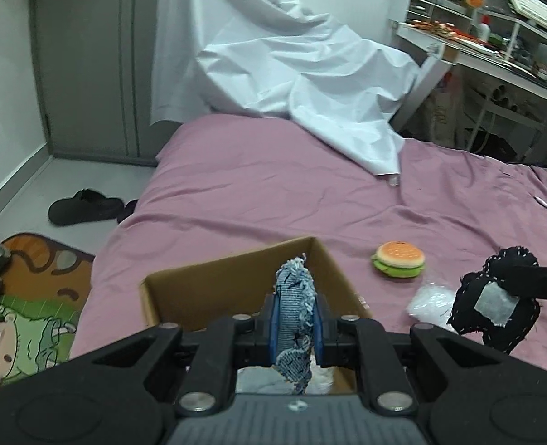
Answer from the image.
For the point at (59, 192) versus the point at (417, 147), closer to the camera is the point at (417, 147).
From the look of it, the point at (484, 65) is fifty-eight centimetres from the camera.
The z-distance from the camera to the point at (53, 198) is one hundred twelve centimetres.
The z-distance from the camera to the point at (367, 347) is eight centimetres.
